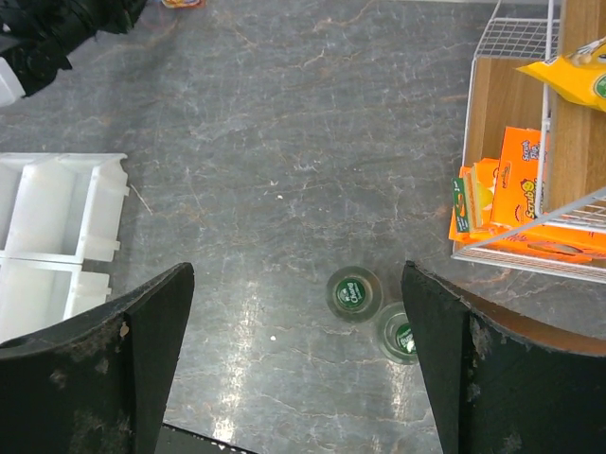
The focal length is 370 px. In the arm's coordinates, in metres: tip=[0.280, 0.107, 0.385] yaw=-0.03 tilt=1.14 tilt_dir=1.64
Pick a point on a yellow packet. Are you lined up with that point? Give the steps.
Yellow packet: pixel (575, 75)
Going straight down, the gripper lands at: (341, 298)
Gap right in the image ≈ 0.165 m
Gap up in the image ≈ 0.132 m
Image right, in the arm's axes = (cos(yaw), sin(yaw)) = (cos(-0.03), sin(-0.03)) = (1.000, -0.030)
Image up, in the arm's axes = (-sin(yaw), cos(yaw)) = (0.030, 1.000)
Move = gap right × image right + gap up × image up = 0.165 × (1.000, -0.030) + 0.132 × (0.030, 1.000) = (0.169, 0.127) m
New position = tip + move = (0.280, 0.107) + (0.169, 0.127) = (0.449, 0.234) m
Length of the move = √(0.169² + 0.127²) = 0.211 m
Lined up (within 0.02 m)? 0.211 ≥ 0.02, so no
